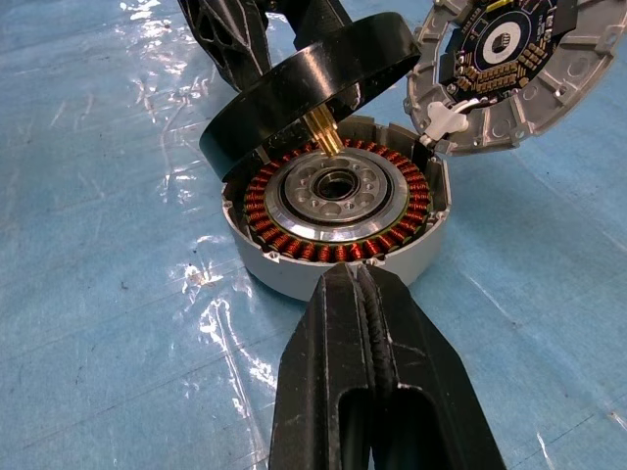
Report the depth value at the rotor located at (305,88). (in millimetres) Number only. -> 113
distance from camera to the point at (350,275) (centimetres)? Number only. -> 8.7
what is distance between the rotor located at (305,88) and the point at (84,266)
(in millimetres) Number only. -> 133
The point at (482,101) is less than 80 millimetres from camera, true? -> no
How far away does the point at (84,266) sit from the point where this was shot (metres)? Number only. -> 0.175
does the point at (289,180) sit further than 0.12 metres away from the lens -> yes
